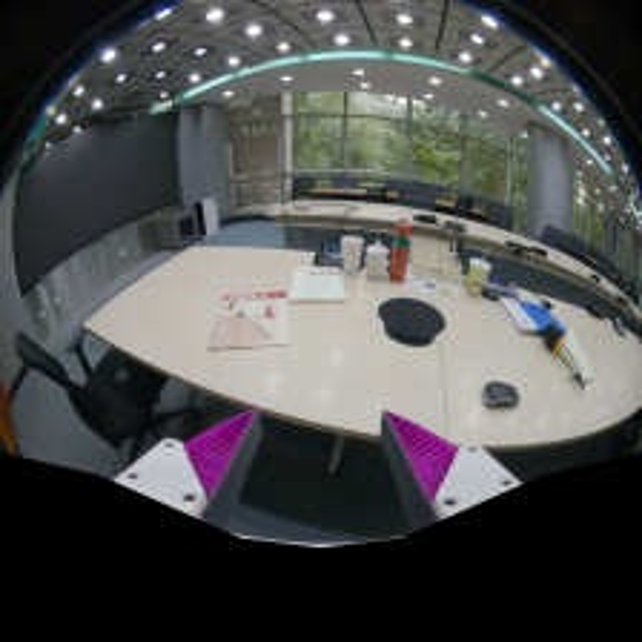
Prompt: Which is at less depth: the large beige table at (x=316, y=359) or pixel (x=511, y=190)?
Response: the large beige table at (x=316, y=359)

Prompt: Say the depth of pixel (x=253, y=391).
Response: 1.6 ft

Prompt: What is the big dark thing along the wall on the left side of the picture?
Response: It is a large, dark display screen.

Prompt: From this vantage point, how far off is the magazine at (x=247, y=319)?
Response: 2.3 ft

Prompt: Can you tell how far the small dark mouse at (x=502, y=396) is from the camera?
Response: 1.4 ft

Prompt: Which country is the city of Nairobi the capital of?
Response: Nairobi is the capital of Kenya.

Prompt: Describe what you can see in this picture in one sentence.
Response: A wide-angle view of a meeting room shows a gripper's two fingers in front of a pale table holding a magazine, a dark round hat-like item, cups, a red bottle and other small objects, with chairs and tall windows behind.

